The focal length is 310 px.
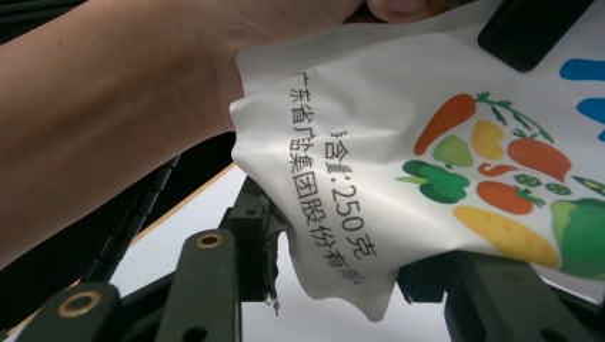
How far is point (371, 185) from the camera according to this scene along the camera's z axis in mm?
69

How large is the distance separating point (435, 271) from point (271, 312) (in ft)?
0.605

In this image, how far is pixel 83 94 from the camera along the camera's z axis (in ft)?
0.350

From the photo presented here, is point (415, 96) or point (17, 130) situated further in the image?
point (17, 130)

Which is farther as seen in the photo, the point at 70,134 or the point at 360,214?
the point at 70,134

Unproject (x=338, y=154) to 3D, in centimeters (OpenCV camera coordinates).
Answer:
(0.9, -0.4, 7.3)

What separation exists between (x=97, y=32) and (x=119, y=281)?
0.960ft

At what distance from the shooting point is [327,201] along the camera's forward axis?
70 mm

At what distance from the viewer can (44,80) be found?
0.334 ft

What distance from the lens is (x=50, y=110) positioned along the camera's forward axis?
0.341 feet

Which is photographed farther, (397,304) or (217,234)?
(397,304)

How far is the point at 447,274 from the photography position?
7.2 centimetres

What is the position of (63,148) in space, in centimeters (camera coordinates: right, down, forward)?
(-8.5, -0.8, 11.0)

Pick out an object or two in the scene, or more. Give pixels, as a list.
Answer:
- white pouch (430,177)

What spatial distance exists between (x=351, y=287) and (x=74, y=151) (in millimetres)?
108

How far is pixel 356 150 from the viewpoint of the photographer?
0.240 feet

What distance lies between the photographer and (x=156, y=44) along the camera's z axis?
0.110 metres
